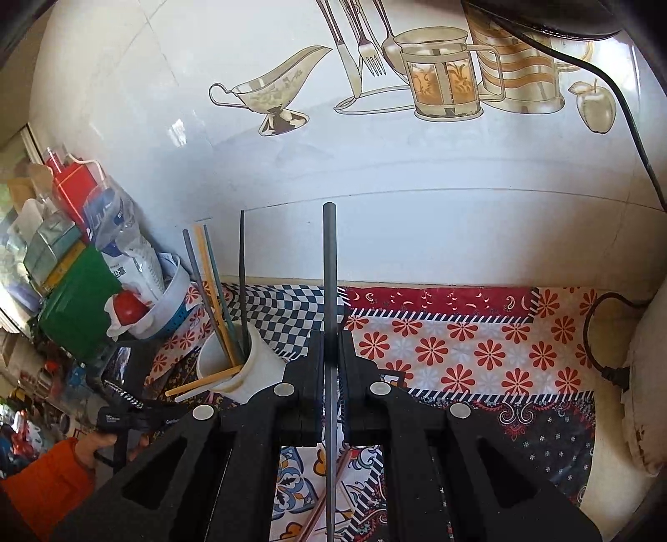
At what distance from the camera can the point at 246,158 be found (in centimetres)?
24.6

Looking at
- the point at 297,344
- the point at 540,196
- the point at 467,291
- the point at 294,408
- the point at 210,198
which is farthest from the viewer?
the point at 297,344

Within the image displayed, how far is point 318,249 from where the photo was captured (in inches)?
12.54

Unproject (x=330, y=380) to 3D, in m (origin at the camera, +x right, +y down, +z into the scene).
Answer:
(0.002, 0.050, 0.116)

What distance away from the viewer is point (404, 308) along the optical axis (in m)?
0.32

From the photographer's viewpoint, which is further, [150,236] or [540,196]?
[150,236]

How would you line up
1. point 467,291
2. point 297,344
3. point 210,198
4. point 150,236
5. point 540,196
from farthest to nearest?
1. point 150,236
2. point 297,344
3. point 210,198
4. point 467,291
5. point 540,196

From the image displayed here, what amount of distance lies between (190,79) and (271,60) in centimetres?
10.1

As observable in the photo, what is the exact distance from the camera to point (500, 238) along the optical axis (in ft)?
0.69

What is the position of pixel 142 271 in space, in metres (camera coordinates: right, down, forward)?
(-0.307, -0.007, 0.351)

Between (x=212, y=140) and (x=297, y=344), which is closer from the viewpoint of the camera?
(x=212, y=140)

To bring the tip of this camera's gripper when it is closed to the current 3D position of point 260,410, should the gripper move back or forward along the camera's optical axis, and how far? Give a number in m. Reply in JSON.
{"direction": "back", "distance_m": 0.062}

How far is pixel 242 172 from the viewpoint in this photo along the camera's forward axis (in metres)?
0.26

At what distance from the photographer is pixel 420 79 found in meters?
0.14

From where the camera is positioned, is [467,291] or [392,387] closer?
[392,387]

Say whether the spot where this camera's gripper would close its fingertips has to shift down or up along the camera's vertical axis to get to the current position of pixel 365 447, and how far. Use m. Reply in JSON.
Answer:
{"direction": "down", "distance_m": 0.146}

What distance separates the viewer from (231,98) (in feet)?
0.63

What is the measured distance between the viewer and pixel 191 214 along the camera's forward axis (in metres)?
0.35

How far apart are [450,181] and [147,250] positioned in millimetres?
467

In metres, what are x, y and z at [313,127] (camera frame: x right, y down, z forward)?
(-0.011, -0.129, 0.199)

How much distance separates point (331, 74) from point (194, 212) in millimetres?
288

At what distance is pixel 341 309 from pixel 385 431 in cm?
29.8

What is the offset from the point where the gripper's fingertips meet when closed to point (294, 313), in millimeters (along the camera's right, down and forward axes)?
(-50, 23, 265)

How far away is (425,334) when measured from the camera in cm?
29.5

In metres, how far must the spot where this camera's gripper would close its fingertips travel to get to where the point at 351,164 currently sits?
0.16

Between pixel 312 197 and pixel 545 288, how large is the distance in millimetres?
287

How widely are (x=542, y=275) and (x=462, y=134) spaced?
183 mm
